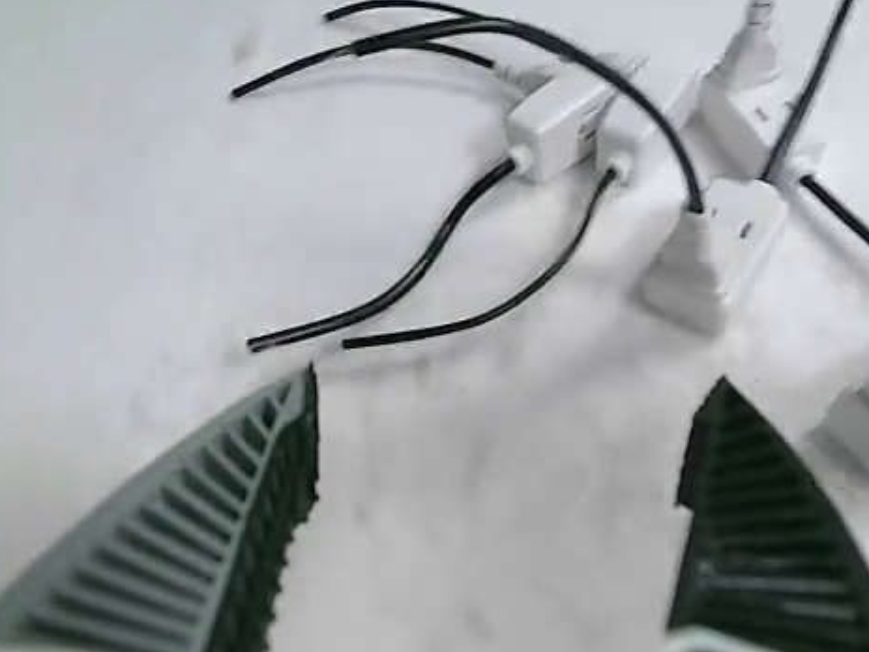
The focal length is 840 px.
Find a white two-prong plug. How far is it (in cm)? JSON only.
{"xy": [712, 255], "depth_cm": 25.9}
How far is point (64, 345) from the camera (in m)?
0.310
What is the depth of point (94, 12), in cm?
45.6
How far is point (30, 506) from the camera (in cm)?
27.1
